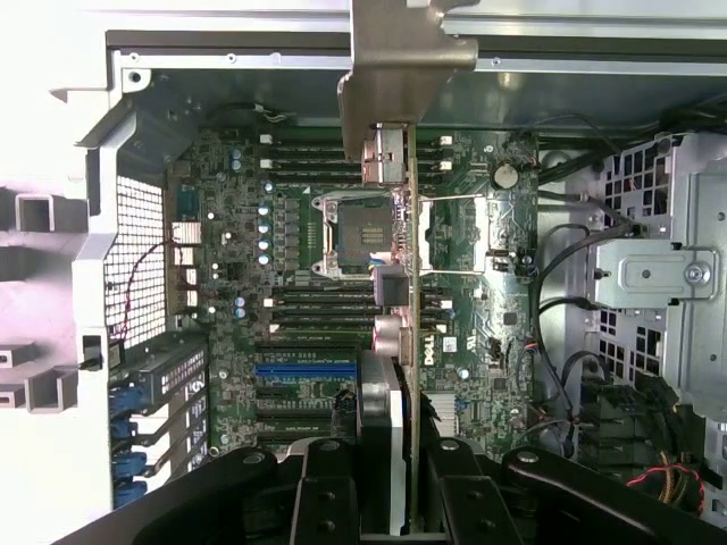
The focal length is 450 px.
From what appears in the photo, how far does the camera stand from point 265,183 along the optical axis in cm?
37.7

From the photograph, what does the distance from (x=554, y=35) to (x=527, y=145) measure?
158 mm

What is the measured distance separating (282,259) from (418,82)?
29.8 cm

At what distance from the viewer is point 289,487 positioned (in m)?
0.098

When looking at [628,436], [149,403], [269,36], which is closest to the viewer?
[269,36]

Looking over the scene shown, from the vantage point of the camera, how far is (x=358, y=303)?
0.385 metres

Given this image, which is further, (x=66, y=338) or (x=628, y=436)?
(x=66, y=338)

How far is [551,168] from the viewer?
0.390 metres

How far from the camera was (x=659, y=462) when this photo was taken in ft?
1.039

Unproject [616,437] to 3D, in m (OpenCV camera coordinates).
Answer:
(0.186, 0.117, 0.324)

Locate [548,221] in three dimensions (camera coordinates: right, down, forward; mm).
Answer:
(163, -49, 392)

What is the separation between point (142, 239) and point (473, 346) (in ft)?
0.906

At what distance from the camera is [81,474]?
0.241 metres

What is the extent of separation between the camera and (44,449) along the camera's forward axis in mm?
409

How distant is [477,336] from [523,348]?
1.64 inches

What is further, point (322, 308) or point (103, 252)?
point (322, 308)

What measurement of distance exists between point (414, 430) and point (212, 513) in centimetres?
5.0

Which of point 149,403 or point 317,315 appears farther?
point 317,315

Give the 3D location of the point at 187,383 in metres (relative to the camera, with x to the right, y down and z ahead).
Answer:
(-0.134, 0.081, 0.343)

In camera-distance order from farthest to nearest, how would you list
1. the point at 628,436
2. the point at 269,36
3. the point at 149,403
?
the point at 628,436 → the point at 149,403 → the point at 269,36

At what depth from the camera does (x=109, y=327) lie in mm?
242

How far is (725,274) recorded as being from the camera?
12.13 inches

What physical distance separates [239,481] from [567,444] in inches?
14.32
